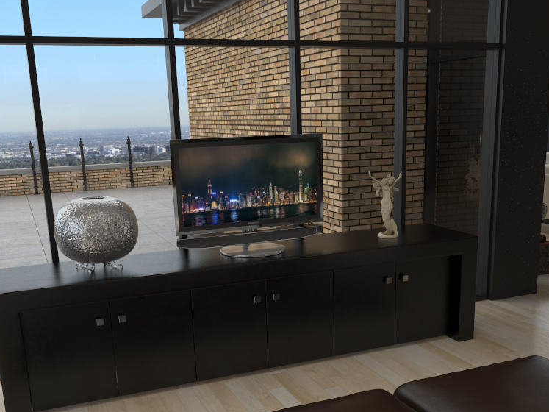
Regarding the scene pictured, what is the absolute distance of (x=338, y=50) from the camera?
468 cm

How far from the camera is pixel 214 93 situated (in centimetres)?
439

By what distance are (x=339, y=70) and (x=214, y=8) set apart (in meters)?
0.97

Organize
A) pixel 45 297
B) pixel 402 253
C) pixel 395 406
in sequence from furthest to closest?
pixel 402 253
pixel 45 297
pixel 395 406

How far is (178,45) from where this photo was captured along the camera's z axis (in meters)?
4.27

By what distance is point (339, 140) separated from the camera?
477 centimetres

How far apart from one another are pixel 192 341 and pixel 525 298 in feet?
10.1

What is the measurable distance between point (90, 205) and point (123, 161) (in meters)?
0.70

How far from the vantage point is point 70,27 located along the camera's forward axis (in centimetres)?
402

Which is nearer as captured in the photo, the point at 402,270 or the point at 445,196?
the point at 402,270

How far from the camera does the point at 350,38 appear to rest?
4.71 m

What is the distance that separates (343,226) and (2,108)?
7.94 feet

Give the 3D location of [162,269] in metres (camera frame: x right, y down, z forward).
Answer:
(-0.63, 0.36, 3.68)

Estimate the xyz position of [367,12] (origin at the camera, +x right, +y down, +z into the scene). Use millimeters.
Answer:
(652, -1349, 4733)

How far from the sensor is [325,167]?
187 inches

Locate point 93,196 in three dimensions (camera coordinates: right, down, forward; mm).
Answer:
(-1040, -49, 3789)

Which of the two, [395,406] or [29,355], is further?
[29,355]

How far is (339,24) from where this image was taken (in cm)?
467

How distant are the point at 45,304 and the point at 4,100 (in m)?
1.31

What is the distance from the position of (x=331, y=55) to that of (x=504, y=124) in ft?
5.12

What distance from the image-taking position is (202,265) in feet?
12.3

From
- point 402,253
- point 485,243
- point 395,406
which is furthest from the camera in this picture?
point 485,243

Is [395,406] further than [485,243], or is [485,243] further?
[485,243]
